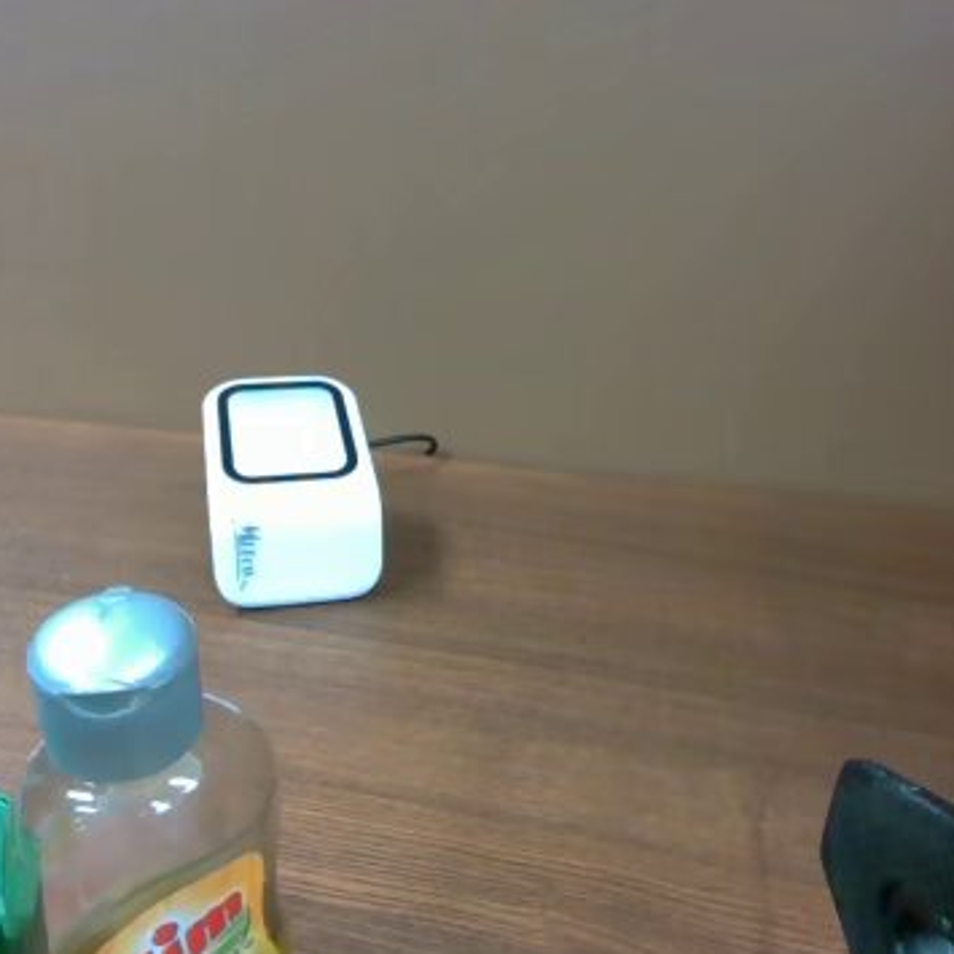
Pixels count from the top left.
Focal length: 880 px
Should the bottle at (149, 791) be slid right or left to be centred horizontally, assuming the camera doesn't move?
Right
Would a robot that picked up the white barcode scanner at (291, 482) and carried it to the bottle at (149, 791) need to move it farther from the camera or closer to the camera?
Closer
Is the white barcode scanner at (291, 482) skinnier than 7 cm?
No
Using the bottle at (149, 791) as the anchor, which vertical direction in the image is the white barcode scanner at (291, 482)? Answer up or down.
Up
